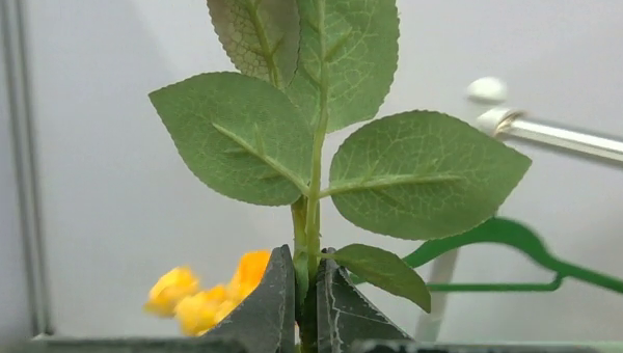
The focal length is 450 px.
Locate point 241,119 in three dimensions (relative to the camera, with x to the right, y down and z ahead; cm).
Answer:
(-1.7, -1.4, 11.1)

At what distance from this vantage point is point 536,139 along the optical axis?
31.6cm

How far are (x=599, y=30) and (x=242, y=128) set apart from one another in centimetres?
48.3

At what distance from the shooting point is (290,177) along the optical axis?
11.5 cm

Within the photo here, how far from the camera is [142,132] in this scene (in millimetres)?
705

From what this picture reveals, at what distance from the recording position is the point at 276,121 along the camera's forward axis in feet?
0.37

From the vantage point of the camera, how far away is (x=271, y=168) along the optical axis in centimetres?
11.5

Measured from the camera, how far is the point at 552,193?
1.652ft

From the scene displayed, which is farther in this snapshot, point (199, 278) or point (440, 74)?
point (199, 278)

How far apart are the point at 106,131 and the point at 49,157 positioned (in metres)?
0.14

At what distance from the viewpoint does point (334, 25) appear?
0.363 feet

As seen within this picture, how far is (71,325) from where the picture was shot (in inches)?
33.86

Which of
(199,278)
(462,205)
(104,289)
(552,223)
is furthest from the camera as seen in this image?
(104,289)

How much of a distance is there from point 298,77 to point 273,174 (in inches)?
1.00

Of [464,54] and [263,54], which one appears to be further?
[464,54]

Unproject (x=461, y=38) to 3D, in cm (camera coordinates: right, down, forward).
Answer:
(16.8, -15.3, 50.9)

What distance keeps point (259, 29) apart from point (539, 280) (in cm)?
36.8

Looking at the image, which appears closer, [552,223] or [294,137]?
[294,137]

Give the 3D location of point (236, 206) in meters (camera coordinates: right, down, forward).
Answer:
(-0.112, 0.045, 0.670)

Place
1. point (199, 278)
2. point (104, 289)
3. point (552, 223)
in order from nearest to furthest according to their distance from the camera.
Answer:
point (552, 223) → point (199, 278) → point (104, 289)

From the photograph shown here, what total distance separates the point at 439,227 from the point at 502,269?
318 mm

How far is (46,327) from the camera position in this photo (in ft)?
2.88

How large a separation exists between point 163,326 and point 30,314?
30.7 centimetres
